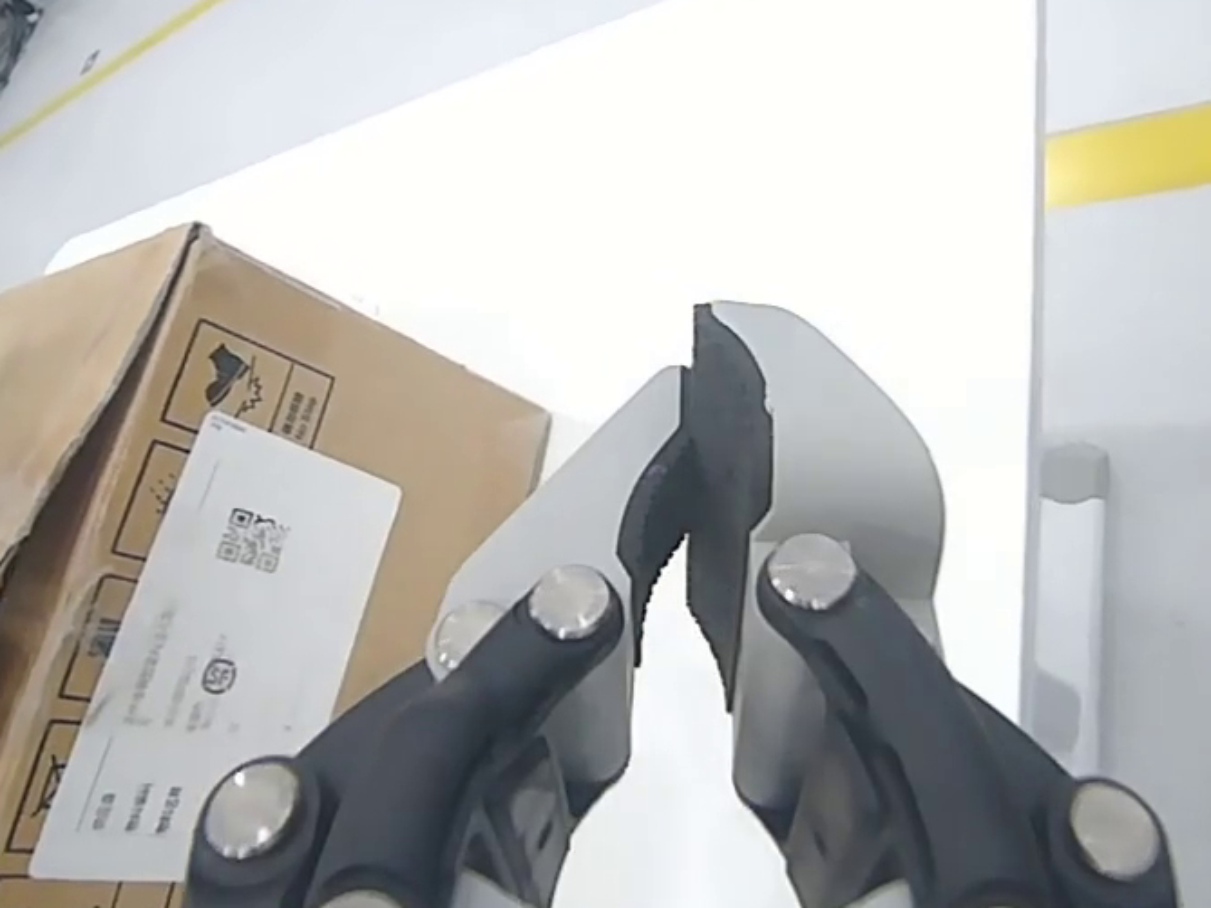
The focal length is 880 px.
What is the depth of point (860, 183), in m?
0.329
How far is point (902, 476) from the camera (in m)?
0.098
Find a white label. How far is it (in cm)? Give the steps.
Position in the image: (223, 668)
Edges: (145, 882), (307, 450)
Span in pixels = sqrt((307 - 145)^2 + (882 - 450)^2) = 461 px
Real span ≈ 13.3 cm
Depth = focal length * real span / span in pixels = 880 * 13.3 / 461 = 25.4 cm
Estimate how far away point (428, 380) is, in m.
0.328
